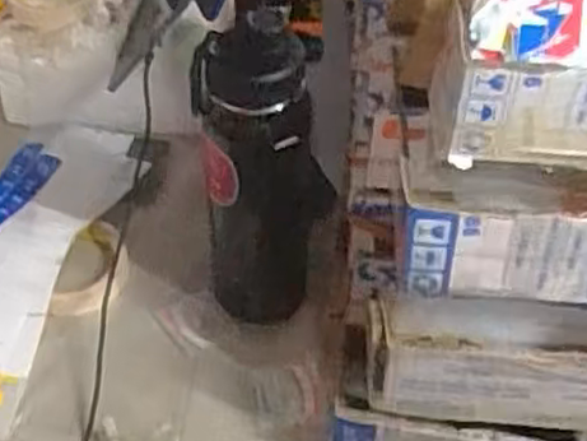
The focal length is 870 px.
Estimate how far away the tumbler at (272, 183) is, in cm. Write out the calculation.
Opposite edges: (252, 7), (278, 322)
Physical size: about 23.0 cm
Apparent size = sqrt((278 - 252)^2 + (322 - 7)^2) = 316 px
Distance = focal length * physical size / apparent size = 870 * 23.0 / 316 = 63.3 cm
